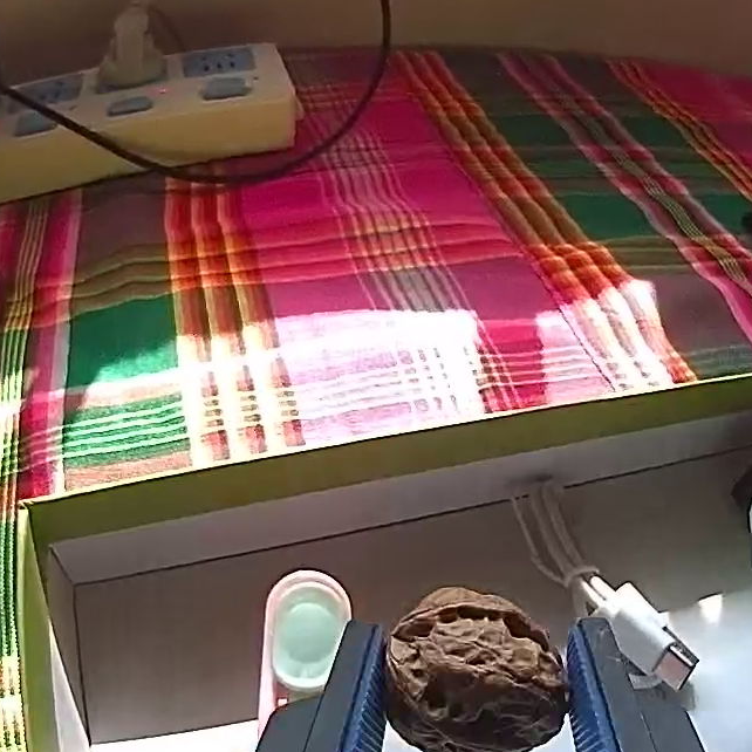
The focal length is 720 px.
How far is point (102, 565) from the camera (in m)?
0.15
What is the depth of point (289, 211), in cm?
25.6
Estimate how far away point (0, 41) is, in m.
0.28
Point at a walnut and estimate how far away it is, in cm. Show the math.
Position in the image: (477, 678)
Edge pixels: (387, 672), (565, 680)
Size in pixels = sqrt((565 - 387)**2 + (680 - 672)**2) = 178 px
Physical size ~ 2.8 cm
Distance from the camera = focal length * physical size / size in pixels = 720 * 2.8 / 178 = 11.3 cm
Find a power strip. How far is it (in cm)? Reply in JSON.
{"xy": [224, 102], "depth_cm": 26.0}
